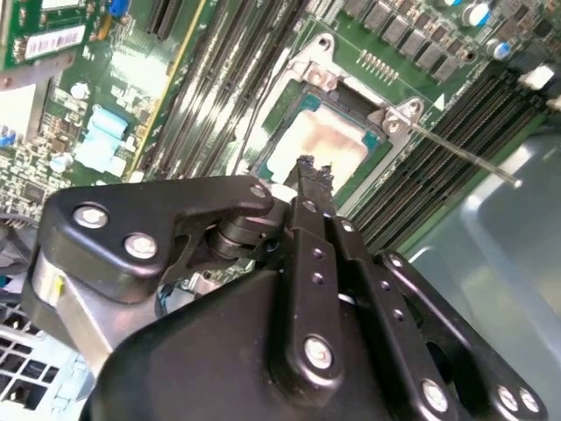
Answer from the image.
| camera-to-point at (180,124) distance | 180 mm. |
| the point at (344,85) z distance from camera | 169 mm. |
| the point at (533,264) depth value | 154 mm. |
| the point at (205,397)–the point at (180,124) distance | 152 mm. |
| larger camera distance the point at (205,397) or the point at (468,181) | The point at (468,181). |
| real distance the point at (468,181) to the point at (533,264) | 60 mm. |
